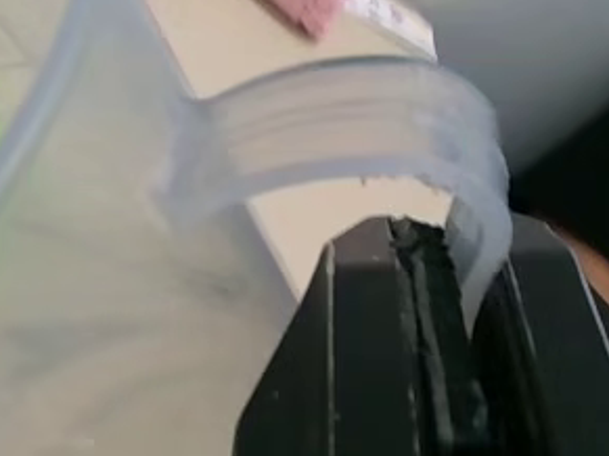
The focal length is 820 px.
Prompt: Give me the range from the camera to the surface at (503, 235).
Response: 0.072 metres.

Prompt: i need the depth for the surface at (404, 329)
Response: 0.065 metres.

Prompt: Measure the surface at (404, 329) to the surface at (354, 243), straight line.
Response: 0.013 metres.

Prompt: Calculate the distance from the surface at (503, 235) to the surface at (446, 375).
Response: 0.015 metres.

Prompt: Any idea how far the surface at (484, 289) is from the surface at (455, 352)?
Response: 0.008 metres.

